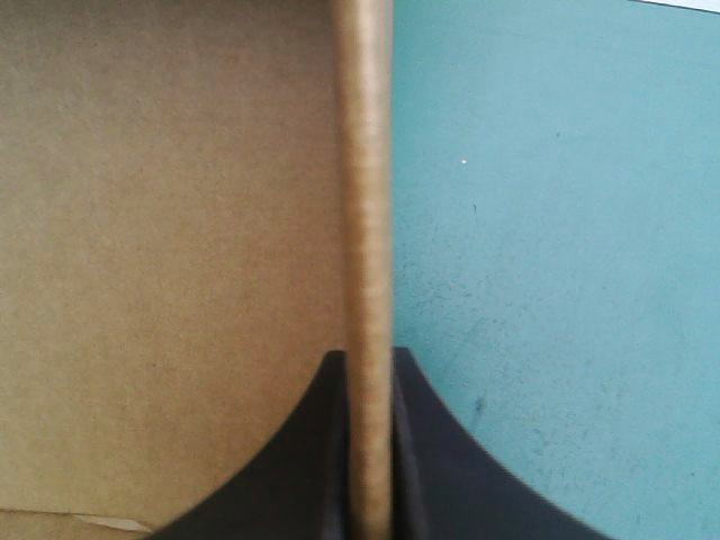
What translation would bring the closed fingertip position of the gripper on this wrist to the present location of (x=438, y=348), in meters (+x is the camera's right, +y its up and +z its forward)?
(0.055, -0.042, 0.273)

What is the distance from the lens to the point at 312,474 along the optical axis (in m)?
0.074

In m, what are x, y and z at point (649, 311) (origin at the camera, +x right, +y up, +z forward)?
(0.199, -0.046, 0.384)

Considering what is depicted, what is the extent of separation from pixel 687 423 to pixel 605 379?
2.11 inches

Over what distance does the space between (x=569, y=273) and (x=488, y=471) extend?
0.352 metres

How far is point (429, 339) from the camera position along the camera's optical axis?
399 mm

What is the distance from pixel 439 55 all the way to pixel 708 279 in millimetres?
269

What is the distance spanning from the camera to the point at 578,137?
435 millimetres

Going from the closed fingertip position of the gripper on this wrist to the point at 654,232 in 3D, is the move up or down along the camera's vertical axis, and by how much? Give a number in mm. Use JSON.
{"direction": "up", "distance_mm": 40}

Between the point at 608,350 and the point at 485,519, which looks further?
the point at 608,350

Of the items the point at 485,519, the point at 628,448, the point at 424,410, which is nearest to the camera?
the point at 485,519

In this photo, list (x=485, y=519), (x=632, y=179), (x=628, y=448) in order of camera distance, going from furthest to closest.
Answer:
(x=632, y=179) → (x=628, y=448) → (x=485, y=519)

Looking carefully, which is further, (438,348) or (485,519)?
(438,348)

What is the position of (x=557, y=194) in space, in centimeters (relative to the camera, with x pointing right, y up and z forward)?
(15.0, 3.8, 42.2)

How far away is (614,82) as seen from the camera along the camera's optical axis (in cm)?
44.7

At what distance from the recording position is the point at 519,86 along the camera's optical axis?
458mm

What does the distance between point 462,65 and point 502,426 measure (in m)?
0.290

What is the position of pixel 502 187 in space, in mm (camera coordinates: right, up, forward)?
(111, 44, 430)

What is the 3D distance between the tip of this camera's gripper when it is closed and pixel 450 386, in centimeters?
27.9

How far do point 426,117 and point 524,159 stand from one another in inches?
3.39

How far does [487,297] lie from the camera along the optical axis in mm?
403

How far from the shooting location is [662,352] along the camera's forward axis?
0.374 m

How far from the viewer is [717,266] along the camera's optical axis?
1.274 ft

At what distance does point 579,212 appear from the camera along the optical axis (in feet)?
1.361

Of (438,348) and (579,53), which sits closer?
(438,348)

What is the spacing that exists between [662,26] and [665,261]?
204 mm

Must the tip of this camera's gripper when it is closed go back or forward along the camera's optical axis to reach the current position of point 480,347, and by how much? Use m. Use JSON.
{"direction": "forward", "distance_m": 0.270}
